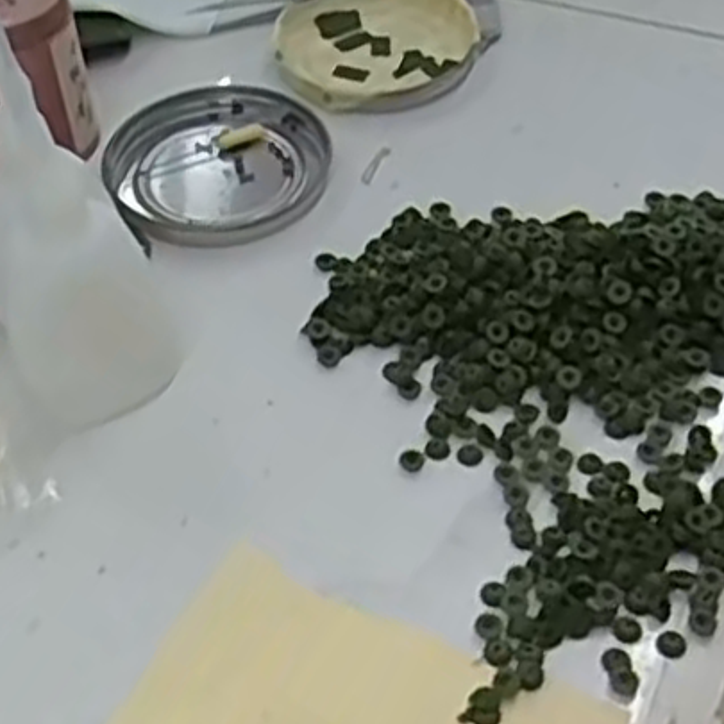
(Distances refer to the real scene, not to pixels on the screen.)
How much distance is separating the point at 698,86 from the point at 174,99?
205mm

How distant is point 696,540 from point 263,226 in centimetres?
17.5

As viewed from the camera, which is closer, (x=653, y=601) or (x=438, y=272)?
(x=653, y=601)

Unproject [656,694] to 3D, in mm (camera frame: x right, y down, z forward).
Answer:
(71, 80, 290)

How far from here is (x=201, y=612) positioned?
309mm

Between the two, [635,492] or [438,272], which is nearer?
[635,492]

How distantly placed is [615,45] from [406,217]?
0.137 m

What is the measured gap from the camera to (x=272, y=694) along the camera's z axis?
29.2cm

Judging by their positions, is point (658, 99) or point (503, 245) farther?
point (658, 99)

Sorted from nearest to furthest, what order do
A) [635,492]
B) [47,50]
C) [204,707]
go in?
1. [204,707]
2. [635,492]
3. [47,50]

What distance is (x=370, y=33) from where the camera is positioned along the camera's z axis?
48.5cm

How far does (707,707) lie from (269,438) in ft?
0.453

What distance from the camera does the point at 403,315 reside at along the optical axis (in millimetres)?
365

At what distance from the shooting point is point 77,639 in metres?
0.304

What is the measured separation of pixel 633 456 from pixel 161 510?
0.436ft

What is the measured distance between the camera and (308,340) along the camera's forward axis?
0.367 meters

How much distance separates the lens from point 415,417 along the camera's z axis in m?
0.346

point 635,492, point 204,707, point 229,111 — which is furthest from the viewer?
point 229,111

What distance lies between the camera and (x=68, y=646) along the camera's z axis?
30.4cm

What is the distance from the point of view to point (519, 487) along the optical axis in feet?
1.079

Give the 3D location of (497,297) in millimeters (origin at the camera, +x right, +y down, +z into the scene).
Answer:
(41, -20, 359)

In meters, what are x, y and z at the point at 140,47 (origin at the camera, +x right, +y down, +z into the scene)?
(-0.090, -0.128, 0.476)

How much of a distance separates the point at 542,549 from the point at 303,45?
0.249 meters
